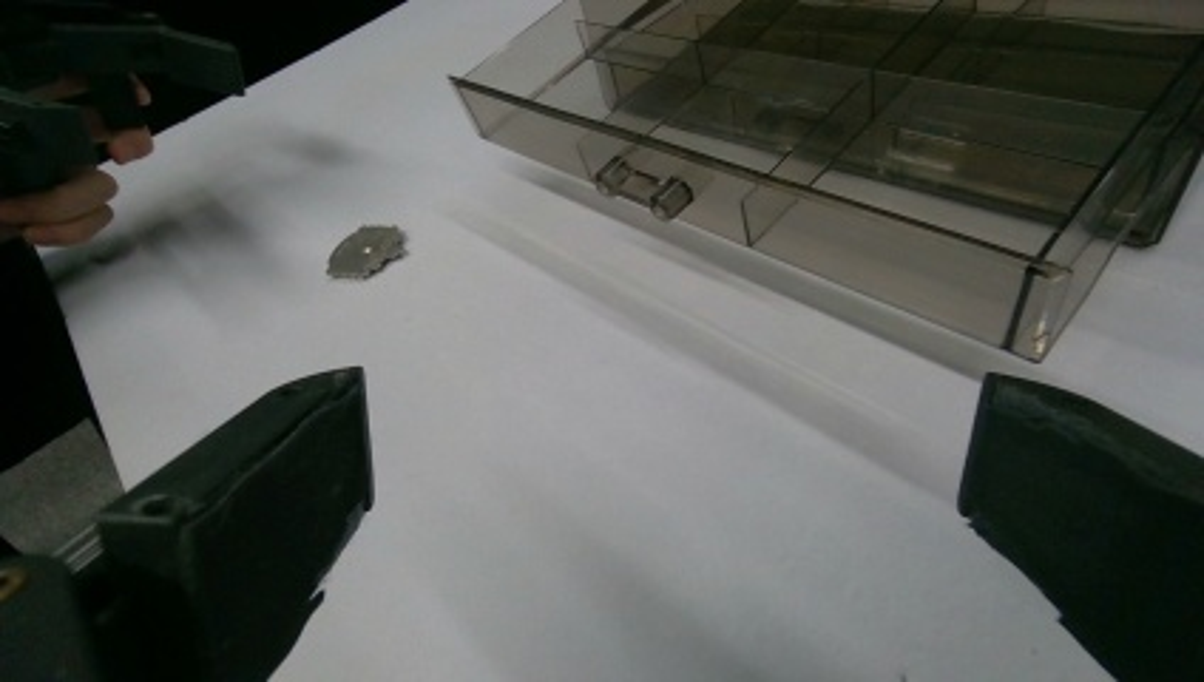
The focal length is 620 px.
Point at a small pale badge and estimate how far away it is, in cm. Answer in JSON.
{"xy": [373, 245], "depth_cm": 29.2}
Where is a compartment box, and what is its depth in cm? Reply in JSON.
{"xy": [927, 146], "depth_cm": 20.9}
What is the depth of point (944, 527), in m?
0.144
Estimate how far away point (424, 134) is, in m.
0.364
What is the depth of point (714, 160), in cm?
17.2
